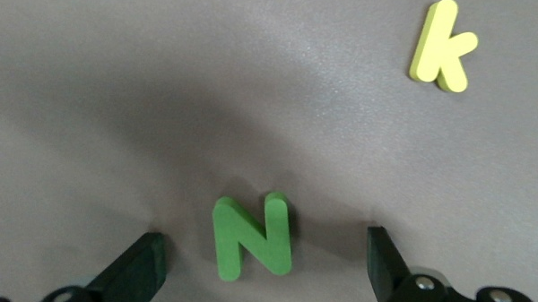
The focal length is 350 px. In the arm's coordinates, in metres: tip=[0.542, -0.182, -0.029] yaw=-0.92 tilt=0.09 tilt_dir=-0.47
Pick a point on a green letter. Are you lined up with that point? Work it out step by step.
Green letter: at (238, 231)
Spot straight below the gripper: (265, 234)
Gap right in the image ≈ -0.011 m
Gap up in the image ≈ 0.015 m
Image right, in the arm's axes = (cos(yaw), sin(yaw)) = (cos(-0.92), sin(-0.92)) = (0.606, -0.796)
Image up, in the arm's axes = (-sin(yaw), cos(yaw)) = (0.796, 0.606)
Move = gap right * image right + gap up * image up = -0.011 * (0.606, -0.796) + 0.015 * (0.796, 0.606) = (0.005, 0.018) m
Target = tip + move = (0.542, -0.182) + (0.005, 0.018) = (0.547, -0.164) m
Length of the move = sqrt(0.005^2 + 0.018^2) = 0.019 m
Lined up (within 0.02 m)? 0.019 < 0.02, so yes
